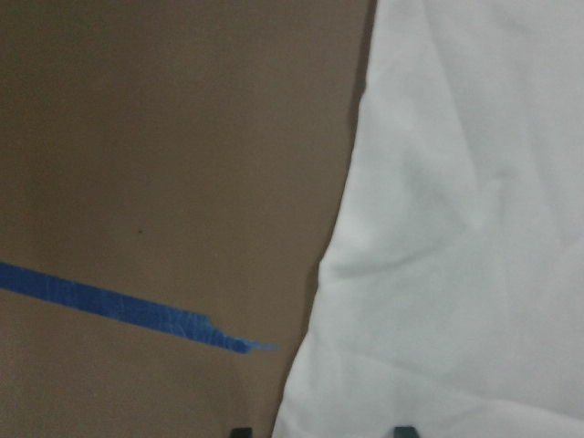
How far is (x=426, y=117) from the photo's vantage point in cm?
13.7

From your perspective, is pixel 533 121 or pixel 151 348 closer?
pixel 533 121

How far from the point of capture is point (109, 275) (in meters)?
0.154

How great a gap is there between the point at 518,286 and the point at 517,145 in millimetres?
46

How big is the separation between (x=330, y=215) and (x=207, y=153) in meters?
0.047

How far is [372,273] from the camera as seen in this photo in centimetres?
14.4

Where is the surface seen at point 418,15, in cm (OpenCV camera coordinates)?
(4.0, -6.6, 13.5)

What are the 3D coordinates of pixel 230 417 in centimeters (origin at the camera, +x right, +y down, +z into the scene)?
(-2.3, 7.2, 15.5)

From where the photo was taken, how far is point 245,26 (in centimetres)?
14.1

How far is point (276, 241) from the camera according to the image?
0.482ft

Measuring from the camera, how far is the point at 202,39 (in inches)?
5.62

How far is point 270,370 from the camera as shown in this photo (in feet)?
0.498

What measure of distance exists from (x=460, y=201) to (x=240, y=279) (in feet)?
0.259

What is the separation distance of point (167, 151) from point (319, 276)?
0.068 m

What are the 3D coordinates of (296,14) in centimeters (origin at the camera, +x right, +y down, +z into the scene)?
(0.1, -6.8, 13.9)

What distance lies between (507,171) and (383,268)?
0.167 ft

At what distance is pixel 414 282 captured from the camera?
5.65 inches

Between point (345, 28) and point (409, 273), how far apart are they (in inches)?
3.28

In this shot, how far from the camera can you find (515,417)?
0.474 feet
